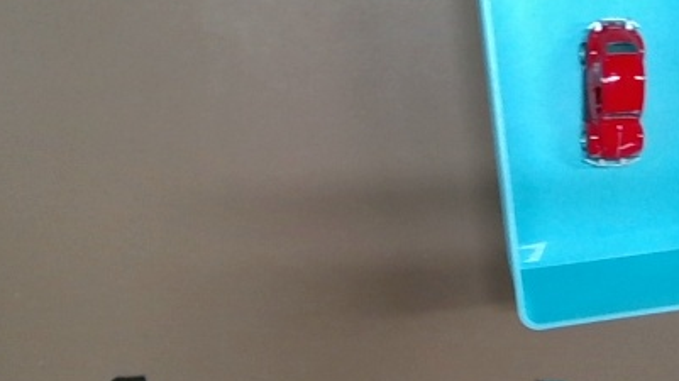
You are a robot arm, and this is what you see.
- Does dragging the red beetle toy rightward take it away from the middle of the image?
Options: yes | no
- yes
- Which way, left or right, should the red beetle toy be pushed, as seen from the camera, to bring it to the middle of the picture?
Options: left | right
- left
